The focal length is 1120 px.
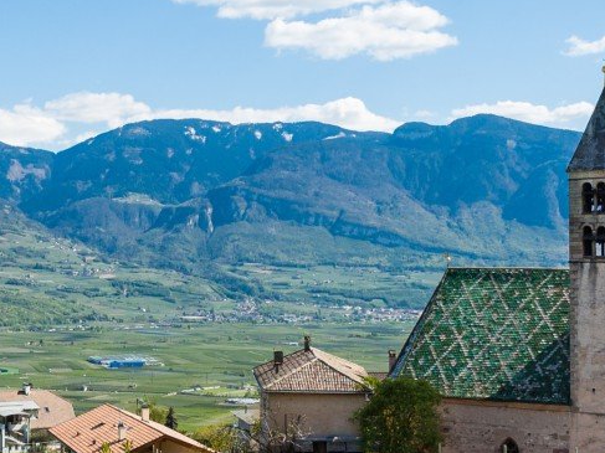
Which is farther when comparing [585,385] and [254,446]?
[254,446]

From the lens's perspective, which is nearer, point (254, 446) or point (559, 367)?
point (559, 367)

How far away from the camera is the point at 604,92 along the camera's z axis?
50.5m

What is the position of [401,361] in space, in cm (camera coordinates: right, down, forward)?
(460, 634, 5267)

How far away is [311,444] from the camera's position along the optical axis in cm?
5376

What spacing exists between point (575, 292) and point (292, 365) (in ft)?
49.1

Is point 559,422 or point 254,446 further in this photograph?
point 254,446

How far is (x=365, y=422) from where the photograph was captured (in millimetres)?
49342

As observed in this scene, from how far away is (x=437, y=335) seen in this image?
174ft

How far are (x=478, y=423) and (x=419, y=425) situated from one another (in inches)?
117

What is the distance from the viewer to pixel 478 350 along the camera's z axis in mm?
51743

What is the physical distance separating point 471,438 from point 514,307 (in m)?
6.96

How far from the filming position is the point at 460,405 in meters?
50.3

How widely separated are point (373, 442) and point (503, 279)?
11.3 metres

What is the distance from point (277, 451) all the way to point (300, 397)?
2829 millimetres

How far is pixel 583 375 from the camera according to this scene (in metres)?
48.2

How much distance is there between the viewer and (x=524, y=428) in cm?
4907

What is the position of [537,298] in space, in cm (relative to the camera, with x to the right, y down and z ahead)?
(1087, 338, 5312)

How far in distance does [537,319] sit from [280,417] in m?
13.1

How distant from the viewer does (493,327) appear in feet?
173

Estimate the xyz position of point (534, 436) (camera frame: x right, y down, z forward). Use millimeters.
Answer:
(9911, 9032, 48843)
